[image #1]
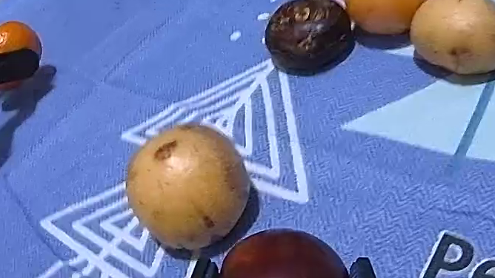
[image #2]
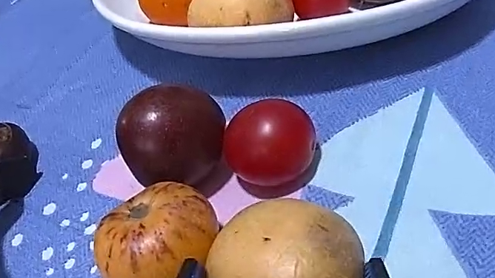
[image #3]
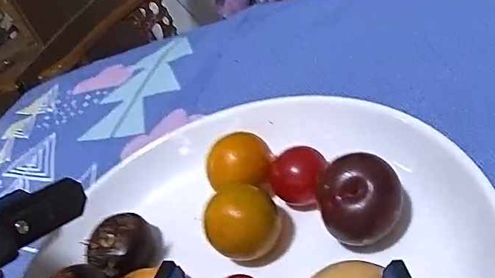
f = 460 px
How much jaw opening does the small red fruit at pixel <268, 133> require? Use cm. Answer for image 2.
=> I'd say 3.1 cm.
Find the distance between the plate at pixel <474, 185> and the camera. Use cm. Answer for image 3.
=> About 17.1 cm.
